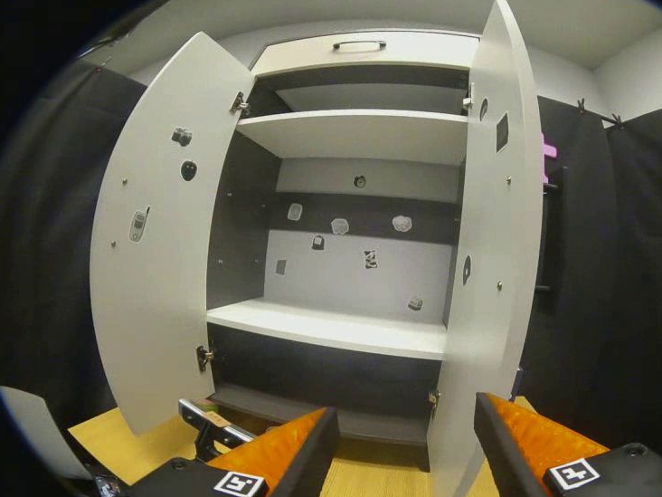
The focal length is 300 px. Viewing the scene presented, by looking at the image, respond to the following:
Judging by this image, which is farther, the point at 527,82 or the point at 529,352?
the point at 529,352

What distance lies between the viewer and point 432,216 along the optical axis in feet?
2.492

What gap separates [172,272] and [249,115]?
422 mm

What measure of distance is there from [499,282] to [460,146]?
49.2 cm

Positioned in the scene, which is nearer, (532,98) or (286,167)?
(532,98)

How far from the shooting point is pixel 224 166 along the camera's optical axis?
0.565 m

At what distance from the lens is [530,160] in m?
0.176

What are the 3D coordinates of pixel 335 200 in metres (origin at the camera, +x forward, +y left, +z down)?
(0.832, -0.011, -0.158)

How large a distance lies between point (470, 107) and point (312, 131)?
13.64 inches

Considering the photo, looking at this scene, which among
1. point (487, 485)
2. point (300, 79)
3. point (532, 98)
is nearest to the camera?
point (532, 98)

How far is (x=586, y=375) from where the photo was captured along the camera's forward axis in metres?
0.638

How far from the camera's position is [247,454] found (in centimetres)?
8.2

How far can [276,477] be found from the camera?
0.067m

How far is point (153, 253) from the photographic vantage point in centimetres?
38.6

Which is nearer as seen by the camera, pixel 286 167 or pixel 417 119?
pixel 417 119

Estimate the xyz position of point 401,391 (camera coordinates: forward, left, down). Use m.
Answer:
(0.643, -0.170, 0.418)

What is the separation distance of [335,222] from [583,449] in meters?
0.805

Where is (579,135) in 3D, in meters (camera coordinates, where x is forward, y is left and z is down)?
(0.744, -0.926, -0.573)

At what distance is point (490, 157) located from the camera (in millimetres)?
285

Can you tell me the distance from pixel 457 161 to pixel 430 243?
0.270m

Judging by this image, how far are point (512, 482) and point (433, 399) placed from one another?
1.392 ft

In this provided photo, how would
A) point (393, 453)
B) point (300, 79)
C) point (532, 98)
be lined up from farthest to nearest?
point (300, 79), point (393, 453), point (532, 98)

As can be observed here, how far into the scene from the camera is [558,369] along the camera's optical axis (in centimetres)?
69.2
